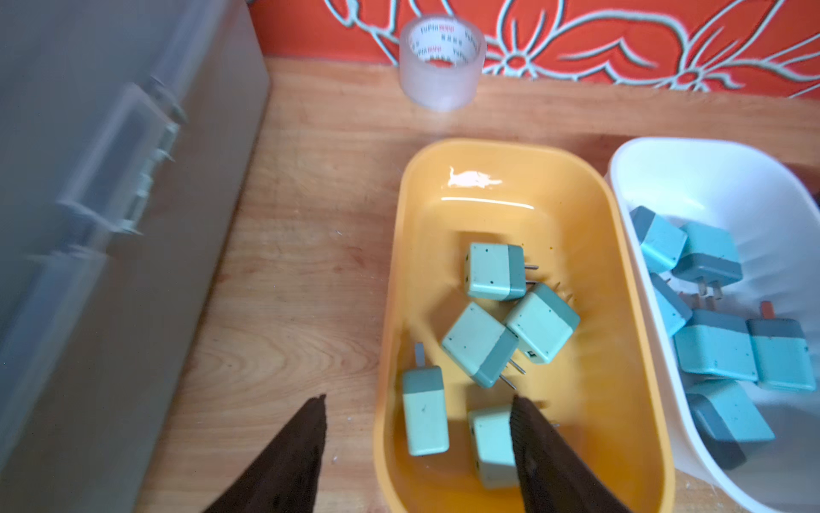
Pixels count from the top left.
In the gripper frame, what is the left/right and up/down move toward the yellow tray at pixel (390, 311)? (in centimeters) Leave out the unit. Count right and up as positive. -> -1.5, -2.6
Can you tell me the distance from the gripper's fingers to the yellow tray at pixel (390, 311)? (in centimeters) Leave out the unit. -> 8.7
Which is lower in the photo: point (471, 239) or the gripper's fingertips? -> the gripper's fingertips
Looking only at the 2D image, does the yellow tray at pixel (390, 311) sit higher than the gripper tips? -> yes
